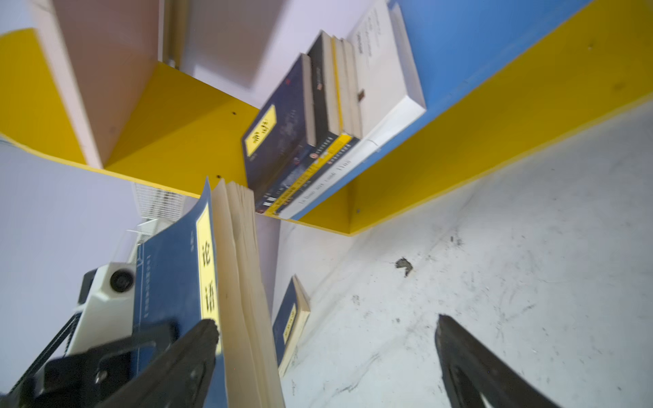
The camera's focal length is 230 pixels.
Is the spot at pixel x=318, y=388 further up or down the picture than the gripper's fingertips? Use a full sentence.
The spot at pixel x=318, y=388 is further down in the picture.

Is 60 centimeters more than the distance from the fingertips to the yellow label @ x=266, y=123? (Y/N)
Y.

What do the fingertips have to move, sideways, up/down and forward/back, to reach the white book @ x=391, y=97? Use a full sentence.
To touch the white book @ x=391, y=97, the robot must shift its gripper 6.3 centimeters to the right, 7.0 centimeters up and 15.9 centimeters forward.

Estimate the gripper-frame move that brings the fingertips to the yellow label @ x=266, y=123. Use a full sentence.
Measured from the fingertips in the end effector's frame, the yellow label @ x=266, y=123 lies 7.9 centimeters to the left, 2.6 centimeters up and 28.5 centimeters forward.

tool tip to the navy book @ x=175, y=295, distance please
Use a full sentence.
Measured from the fingertips, the navy book @ x=175, y=295 is 14.3 centimeters away.

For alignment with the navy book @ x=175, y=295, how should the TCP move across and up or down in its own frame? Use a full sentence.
Aligning the claw with the navy book @ x=175, y=295 in the end effector's frame takes 11.3 centimeters to the left and 5.6 centimeters down.

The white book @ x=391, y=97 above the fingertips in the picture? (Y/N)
Y.

